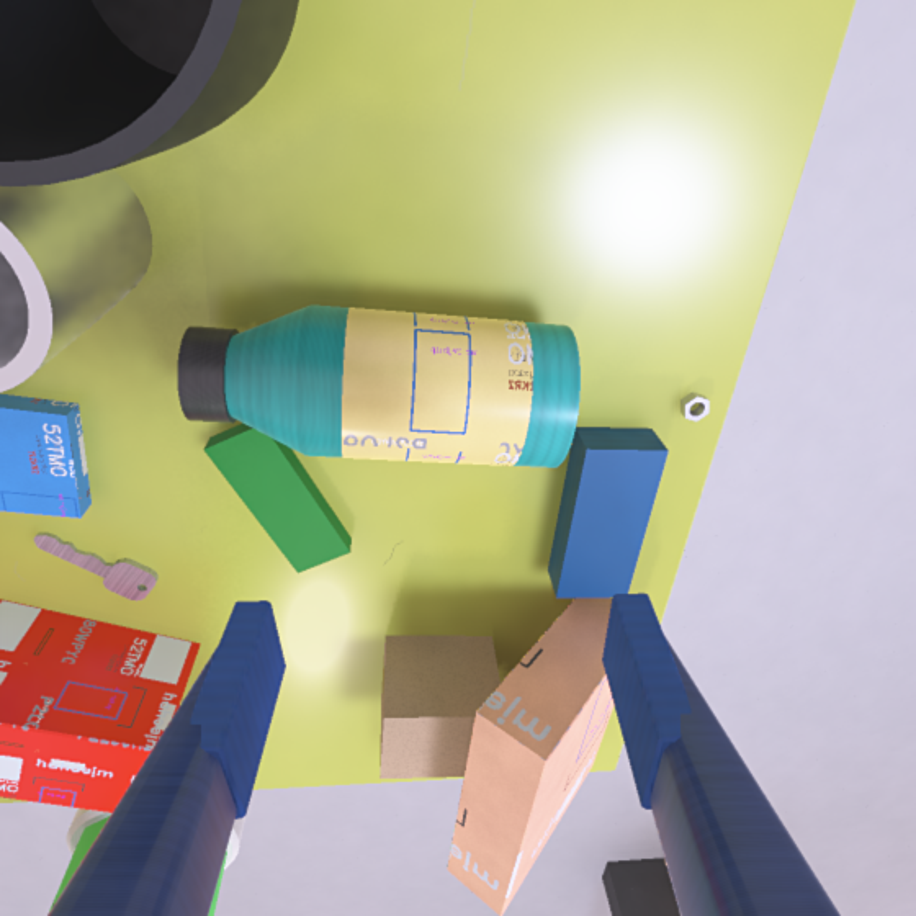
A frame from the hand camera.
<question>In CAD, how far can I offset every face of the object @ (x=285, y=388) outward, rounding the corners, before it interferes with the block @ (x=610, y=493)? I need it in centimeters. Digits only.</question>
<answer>1.8</answer>
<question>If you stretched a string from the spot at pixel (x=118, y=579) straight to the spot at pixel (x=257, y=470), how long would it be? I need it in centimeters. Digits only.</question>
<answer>8.8</answer>
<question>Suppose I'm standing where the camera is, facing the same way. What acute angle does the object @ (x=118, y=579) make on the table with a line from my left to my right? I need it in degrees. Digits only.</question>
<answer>41</answer>
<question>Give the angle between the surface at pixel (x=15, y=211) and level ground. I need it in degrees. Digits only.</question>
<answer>90</answer>
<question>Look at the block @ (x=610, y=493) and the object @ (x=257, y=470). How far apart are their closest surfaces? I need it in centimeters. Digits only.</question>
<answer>8.9</answer>
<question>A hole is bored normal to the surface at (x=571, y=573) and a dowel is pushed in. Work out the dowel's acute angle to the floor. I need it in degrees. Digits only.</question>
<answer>89</answer>
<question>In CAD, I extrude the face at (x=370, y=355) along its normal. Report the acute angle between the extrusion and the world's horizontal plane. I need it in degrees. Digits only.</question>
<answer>45</answer>
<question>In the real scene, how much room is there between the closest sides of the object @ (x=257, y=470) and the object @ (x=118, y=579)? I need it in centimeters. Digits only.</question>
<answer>5.8</answer>
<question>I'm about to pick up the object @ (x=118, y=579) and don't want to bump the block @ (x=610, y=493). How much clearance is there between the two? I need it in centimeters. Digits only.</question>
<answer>17.2</answer>
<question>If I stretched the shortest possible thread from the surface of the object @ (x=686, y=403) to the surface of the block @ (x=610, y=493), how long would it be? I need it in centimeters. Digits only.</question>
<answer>1.2</answer>
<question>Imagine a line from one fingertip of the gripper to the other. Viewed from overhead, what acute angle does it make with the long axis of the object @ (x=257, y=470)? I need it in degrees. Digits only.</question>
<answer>68</answer>
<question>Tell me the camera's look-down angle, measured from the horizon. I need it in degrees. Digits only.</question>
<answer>58</answer>
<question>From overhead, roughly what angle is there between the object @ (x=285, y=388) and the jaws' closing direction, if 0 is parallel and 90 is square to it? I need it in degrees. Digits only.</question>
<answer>7</answer>
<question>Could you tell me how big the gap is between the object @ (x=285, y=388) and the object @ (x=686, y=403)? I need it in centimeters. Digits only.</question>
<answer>5.8</answer>
